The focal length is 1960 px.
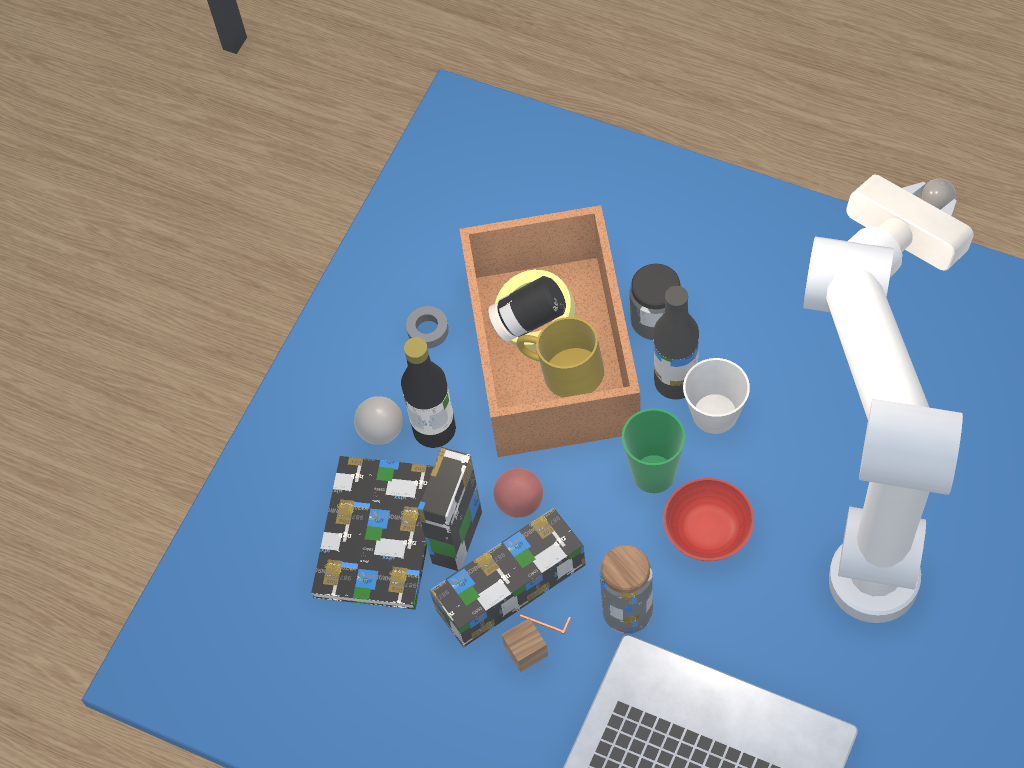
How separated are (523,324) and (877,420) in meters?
0.722

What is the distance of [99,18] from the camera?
393.5cm

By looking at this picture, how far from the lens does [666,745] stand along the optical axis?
8.094ft

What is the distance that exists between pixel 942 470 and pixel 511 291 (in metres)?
0.862

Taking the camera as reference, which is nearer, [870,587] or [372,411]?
[870,587]

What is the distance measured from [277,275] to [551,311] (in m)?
1.072

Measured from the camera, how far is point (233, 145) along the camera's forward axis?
12.351ft

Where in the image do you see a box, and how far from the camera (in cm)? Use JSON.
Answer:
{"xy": [508, 577], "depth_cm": 253.1}

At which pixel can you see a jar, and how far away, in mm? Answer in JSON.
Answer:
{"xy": [626, 589], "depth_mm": 2423}

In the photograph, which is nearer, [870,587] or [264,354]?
[870,587]

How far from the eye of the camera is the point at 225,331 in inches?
140.54

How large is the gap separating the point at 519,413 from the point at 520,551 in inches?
7.20

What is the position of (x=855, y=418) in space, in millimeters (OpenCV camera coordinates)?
(470, 47, 2678)

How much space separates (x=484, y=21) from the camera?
3864mm

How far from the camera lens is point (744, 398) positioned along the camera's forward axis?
8.633 ft

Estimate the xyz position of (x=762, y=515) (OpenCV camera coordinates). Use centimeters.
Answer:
(33.5, 17.6, 262.0)

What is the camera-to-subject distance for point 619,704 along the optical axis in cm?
249.7

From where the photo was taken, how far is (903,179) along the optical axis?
3.622 meters

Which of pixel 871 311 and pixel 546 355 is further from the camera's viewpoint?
pixel 546 355
